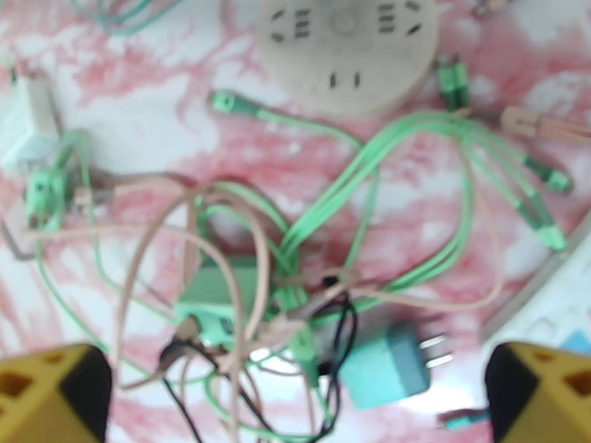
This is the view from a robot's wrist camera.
Operator: Sweeping sideways from the photo's centre, which direction gets you to the edge without ever passing the teal charger at column 387, row 373, left or right? Answer in JSON.
Robot: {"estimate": "left"}
Operator: Project the centers of the white adapter at column 29, row 117 and the round socket at column 357, row 64 onto the image's horizontal axis. Which end of the resulting interval, left or right, comes from the white adapter at column 29, row 117? Answer in JSON.
Robot: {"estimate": "left"}
Operator: Reading the camera's view from left to right, is the gripper reached after the teal charger at column 387, row 373? Answer in JSON.
Robot: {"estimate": "no"}
Operator: Suppose the picture is shown in a mirror. Does the white adapter at column 29, row 117 then appear on the right? Answer in JSON.
Robot: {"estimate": "yes"}
